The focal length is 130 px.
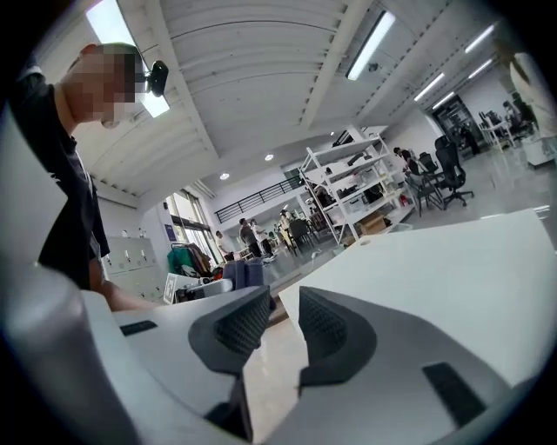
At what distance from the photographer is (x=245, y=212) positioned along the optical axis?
4504 mm

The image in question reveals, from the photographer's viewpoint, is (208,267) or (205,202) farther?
(205,202)

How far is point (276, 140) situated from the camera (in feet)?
8.098

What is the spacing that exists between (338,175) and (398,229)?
1.443 metres

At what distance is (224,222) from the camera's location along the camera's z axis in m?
4.483

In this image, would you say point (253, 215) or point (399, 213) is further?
point (253, 215)

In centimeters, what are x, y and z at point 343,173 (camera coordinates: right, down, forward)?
(109.1, -86.0, 209.9)

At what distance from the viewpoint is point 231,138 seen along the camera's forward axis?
2.126 m

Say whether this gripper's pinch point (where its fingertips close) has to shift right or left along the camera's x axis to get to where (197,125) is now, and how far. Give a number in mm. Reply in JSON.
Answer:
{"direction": "left", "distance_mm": 1122}

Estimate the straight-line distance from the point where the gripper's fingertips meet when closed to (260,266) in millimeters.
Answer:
109

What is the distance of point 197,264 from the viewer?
2.612 meters

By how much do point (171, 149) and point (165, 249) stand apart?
6.906 feet

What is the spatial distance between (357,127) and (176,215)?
20.167ft

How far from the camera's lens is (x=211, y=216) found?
442.3 cm

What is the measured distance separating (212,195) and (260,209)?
186.7 centimetres

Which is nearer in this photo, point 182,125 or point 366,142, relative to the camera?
point 182,125

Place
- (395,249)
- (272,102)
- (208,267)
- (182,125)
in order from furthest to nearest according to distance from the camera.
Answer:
(208,267) → (272,102) → (182,125) → (395,249)

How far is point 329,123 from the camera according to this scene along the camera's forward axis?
2.704m

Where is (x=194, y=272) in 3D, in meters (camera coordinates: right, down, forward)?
(-1.792, 1.041, 2.341)

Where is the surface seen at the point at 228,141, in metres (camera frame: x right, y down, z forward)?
(-0.989, -1.530, 2.148)

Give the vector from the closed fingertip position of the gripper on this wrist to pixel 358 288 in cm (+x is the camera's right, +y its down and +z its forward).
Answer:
(25.6, 16.0, 25.7)

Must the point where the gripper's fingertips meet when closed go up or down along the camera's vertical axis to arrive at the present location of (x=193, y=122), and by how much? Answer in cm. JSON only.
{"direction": "up", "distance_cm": 136.7}

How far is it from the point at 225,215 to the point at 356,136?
15.761ft

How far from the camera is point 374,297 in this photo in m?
0.284

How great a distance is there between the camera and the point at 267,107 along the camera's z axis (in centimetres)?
179.4

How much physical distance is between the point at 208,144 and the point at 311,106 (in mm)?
2010

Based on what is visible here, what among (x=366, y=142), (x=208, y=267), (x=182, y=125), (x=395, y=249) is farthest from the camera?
(x=208, y=267)
